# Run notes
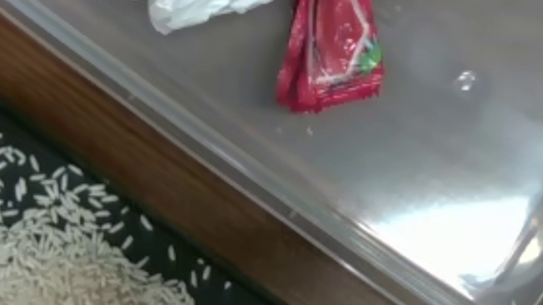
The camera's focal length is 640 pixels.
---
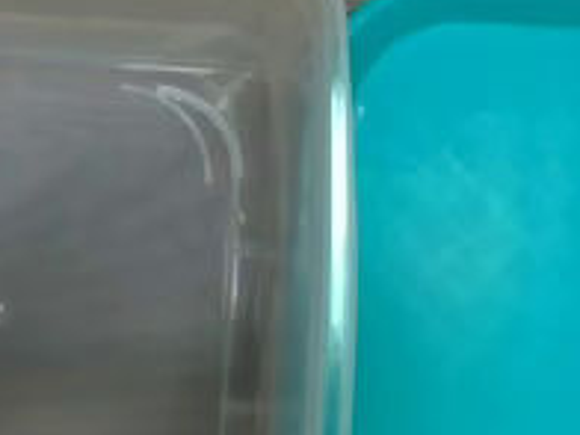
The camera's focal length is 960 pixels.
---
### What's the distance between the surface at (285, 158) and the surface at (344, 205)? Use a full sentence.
The estimated distance from the surface at (344, 205) to the surface at (285, 158) is 9.9 cm.

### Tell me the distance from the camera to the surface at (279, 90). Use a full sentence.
Looking through the camera, the surface at (279, 90) is about 30.4 cm away.

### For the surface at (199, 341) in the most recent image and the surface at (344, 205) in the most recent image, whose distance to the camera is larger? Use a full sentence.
Of the surface at (199, 341) in the most recent image and the surface at (344, 205) in the most recent image, the one with the larger depth is the surface at (199, 341) in the most recent image.

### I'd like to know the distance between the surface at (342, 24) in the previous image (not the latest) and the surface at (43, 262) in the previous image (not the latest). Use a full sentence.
A straight line from the surface at (342, 24) in the previous image (not the latest) to the surface at (43, 262) in the previous image (not the latest) would be 15.7 cm long.

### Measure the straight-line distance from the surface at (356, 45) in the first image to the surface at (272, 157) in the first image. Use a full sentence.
The direct distance between the surface at (356, 45) in the first image and the surface at (272, 157) in the first image works out to 6.1 cm.

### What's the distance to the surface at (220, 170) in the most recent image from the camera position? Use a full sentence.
The depth of the surface at (220, 170) in the most recent image is 30.5 cm.

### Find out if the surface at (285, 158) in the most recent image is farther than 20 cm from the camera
Yes.

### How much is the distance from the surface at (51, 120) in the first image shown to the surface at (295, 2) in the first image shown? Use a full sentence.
The distance of the surface at (51, 120) in the first image shown from the surface at (295, 2) in the first image shown is about 11.5 cm.

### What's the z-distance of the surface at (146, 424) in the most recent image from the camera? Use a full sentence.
The surface at (146, 424) in the most recent image has a depth from the camera of 30.3 cm.

